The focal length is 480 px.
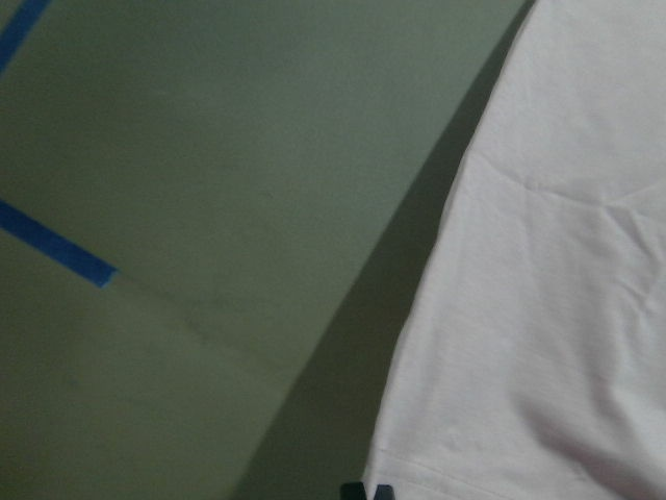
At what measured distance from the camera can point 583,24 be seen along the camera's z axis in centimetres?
23.9

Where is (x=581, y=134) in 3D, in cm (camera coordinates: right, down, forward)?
(12.3, -5.9, 24.0)

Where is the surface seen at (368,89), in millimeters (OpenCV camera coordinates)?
(17, -79, 235)

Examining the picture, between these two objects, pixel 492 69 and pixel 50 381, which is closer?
pixel 50 381

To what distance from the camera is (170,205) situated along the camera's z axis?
0.225m

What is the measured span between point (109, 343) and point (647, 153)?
0.272 meters

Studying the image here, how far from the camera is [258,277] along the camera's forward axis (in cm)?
22.6

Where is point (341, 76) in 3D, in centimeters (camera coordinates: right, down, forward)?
(0.4, -8.5, 23.5)

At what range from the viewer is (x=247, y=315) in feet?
0.731

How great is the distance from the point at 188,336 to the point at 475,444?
0.138m

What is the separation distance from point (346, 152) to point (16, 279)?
161 millimetres

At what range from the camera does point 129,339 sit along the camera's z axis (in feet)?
0.714

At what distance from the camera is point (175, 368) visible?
0.715ft

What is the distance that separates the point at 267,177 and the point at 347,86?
0.059 m

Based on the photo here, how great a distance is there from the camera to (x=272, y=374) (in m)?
0.221

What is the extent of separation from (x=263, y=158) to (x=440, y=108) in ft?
0.292

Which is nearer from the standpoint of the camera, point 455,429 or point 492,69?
point 455,429

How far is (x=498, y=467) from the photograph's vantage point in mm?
219

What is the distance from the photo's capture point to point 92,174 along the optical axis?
0.223m

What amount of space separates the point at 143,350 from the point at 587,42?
0.852 ft
